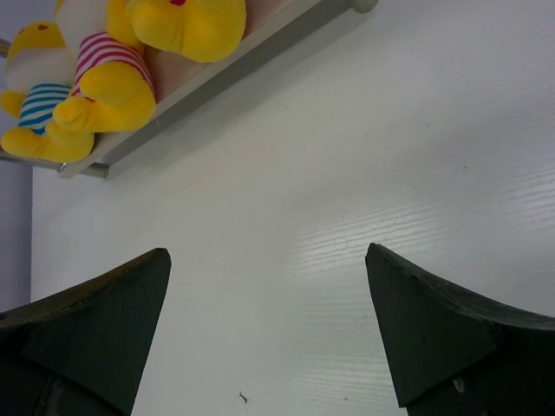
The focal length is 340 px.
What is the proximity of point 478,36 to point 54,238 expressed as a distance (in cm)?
71.7

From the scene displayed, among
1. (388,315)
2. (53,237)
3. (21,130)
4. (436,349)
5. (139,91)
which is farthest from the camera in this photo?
(53,237)

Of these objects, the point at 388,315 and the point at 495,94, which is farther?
the point at 495,94

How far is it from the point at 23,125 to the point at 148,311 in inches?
15.34

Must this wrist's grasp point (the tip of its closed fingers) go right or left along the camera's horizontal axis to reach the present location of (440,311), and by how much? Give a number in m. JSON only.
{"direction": "right", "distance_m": 0.044}

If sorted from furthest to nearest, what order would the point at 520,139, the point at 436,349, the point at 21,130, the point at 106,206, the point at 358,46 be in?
the point at 106,206
the point at 21,130
the point at 358,46
the point at 520,139
the point at 436,349

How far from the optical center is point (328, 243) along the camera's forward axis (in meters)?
0.300

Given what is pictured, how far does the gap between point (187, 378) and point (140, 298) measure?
319 mm

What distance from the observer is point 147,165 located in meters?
0.482

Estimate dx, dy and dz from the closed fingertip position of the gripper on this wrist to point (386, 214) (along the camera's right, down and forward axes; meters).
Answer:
(0.091, -0.016, 0.123)

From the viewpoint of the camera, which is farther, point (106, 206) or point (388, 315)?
point (106, 206)

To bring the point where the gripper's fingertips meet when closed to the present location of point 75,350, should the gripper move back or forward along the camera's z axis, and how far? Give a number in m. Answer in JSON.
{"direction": "back", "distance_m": 0.068}

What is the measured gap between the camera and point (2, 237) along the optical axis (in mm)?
707

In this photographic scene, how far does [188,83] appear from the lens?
343 millimetres

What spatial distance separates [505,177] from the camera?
0.226 meters

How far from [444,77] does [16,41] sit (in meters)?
0.483

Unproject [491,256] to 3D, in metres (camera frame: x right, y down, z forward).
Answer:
(0.141, 0.030, 0.226)

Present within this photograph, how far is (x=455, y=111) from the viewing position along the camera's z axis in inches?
9.81

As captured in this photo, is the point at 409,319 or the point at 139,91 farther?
the point at 139,91

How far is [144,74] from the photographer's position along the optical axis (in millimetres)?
334

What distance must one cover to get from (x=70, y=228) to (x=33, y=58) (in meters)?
0.303

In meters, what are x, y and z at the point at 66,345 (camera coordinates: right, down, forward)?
(-0.049, 0.031, 0.077)

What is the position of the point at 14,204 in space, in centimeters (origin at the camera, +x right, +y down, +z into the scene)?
(-57.7, -1.4, 73.8)

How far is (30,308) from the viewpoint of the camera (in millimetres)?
84

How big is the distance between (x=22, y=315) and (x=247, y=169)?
0.980ft

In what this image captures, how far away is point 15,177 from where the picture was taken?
75.1 centimetres

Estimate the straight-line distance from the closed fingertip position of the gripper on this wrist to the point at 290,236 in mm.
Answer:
176
